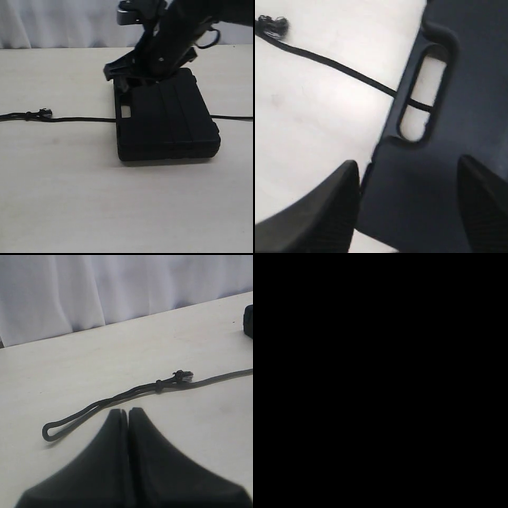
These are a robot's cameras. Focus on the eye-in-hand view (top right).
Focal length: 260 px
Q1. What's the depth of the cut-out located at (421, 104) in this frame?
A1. 0.277 m

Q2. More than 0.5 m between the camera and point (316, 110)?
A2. no

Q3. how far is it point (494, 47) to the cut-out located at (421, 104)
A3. 0.092 m

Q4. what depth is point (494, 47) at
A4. 0.219 m

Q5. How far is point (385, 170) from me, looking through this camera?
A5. 0.224 m

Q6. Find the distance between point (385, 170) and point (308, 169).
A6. 0.113 m

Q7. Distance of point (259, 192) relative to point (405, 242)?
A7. 0.179 m

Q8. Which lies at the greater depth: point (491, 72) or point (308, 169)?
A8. point (308, 169)

